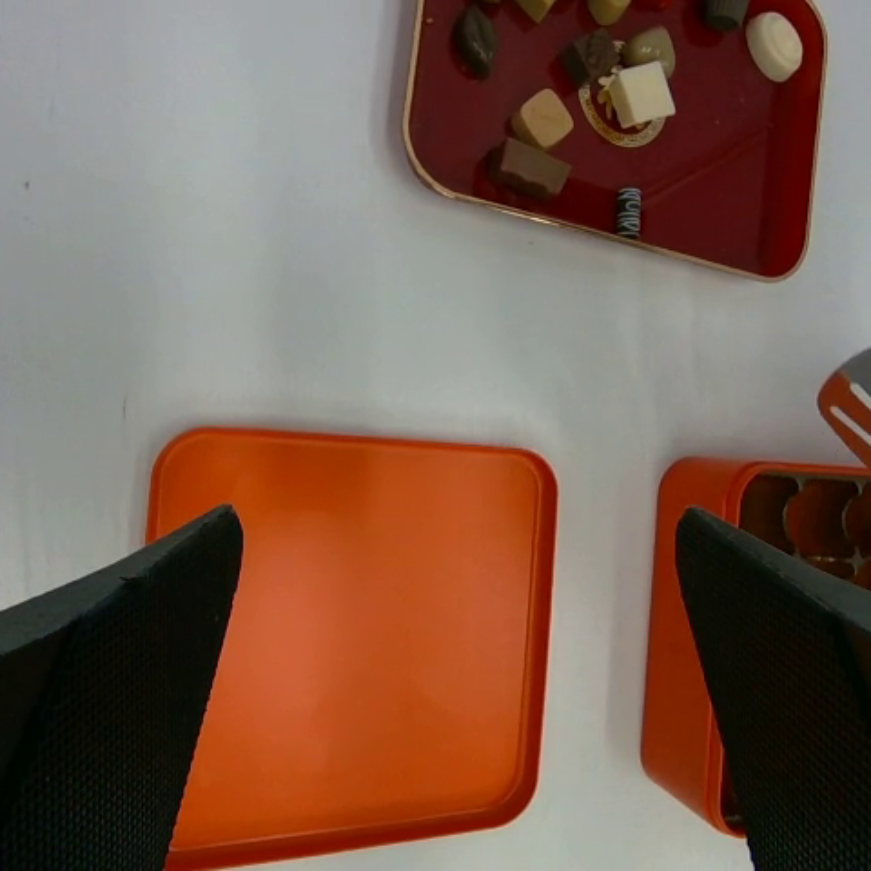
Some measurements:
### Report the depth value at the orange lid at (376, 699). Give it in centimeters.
Depth: 33 cm.

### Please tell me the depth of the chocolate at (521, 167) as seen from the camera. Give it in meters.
I'd say 0.33 m.

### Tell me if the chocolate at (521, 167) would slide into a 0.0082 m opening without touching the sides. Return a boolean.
false

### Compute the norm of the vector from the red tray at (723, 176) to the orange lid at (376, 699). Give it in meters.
~0.33 m

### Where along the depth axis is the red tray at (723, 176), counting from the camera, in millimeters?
The camera is 399 mm from the red tray at (723, 176).

